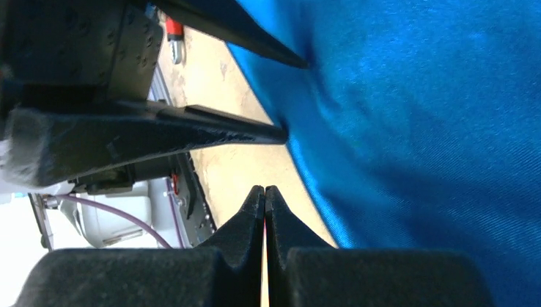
Between pixel (x=521, y=98) and pixel (x=134, y=236), which is at greater depth?
Pixel (x=134, y=236).

From the camera's point of view, is pixel (x=254, y=161) or pixel (x=212, y=178) farther away?
Pixel (x=212, y=178).

What's the distance to pixel (x=297, y=31) from the camera position?
Approximately 17.4 centimeters.

